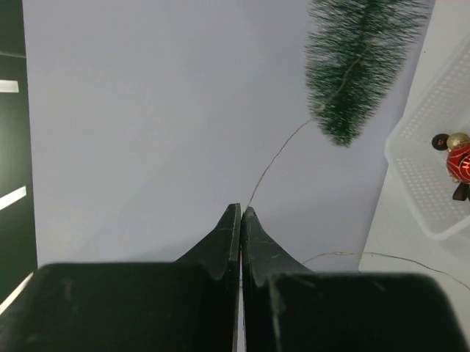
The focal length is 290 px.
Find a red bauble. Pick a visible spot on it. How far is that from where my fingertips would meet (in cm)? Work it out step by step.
Where the fingertips would meet: at (240, 213), depth ≈ 14.9 cm
Red bauble: at (459, 157), depth ≈ 51.2 cm
Ahead = object depth − fingertip depth = 51.2 − 14.9 = 36.3 cm
Right of the fingertips ≈ 39.7 cm
Down from the fingertips ≈ -5.4 cm
Distance = √(ahead² + right² + down²) = √(36.3² + 39.7² + (-5.4)²) = 54.1 cm
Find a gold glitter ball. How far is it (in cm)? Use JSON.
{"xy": [456, 139], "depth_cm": 56.4}
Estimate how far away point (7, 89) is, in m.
2.168
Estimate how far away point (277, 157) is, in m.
0.773
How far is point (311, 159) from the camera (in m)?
0.787
